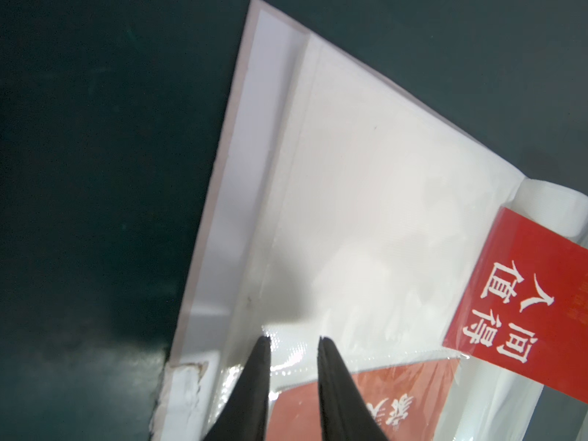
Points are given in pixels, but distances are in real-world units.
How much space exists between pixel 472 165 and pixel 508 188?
4.0 cm

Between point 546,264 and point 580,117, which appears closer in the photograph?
point 546,264

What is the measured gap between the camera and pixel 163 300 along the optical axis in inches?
3.33

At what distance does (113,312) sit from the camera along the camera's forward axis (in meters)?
0.079

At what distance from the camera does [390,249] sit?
118 millimetres

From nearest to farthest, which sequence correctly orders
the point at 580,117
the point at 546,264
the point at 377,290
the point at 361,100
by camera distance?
the point at 361,100
the point at 377,290
the point at 546,264
the point at 580,117

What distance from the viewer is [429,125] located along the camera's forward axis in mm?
113

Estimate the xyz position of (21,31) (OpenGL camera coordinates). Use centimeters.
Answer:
(-6.4, 4.2, -5.8)

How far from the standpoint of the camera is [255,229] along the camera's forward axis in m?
0.088

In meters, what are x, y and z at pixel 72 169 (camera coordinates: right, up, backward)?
(-0.060, 0.013, -0.067)

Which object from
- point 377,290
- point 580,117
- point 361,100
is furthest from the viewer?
point 580,117

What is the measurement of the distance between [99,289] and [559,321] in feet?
0.758

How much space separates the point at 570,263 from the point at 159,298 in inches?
8.55

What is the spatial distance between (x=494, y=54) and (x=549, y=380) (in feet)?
0.590

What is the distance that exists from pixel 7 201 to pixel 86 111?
2.9cm

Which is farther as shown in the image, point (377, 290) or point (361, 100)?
point (377, 290)

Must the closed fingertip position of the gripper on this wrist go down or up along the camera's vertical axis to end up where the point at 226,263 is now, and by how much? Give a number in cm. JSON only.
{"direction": "up", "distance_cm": 3.5}

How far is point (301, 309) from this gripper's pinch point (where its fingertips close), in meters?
0.016

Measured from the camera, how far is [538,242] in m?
0.143

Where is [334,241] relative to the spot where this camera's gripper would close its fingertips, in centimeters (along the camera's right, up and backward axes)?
(1.6, 4.0, -0.8)

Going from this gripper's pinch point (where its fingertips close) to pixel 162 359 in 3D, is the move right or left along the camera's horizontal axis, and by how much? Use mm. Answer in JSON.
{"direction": "left", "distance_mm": 48}

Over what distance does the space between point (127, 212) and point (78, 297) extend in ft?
0.090

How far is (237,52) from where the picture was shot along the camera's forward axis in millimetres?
77

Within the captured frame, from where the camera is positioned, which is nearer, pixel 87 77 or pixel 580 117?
pixel 87 77

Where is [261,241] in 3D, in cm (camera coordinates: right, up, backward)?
(-1.2, -0.7, -9.0)

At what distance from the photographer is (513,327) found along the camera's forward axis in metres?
0.147

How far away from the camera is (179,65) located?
0.072m
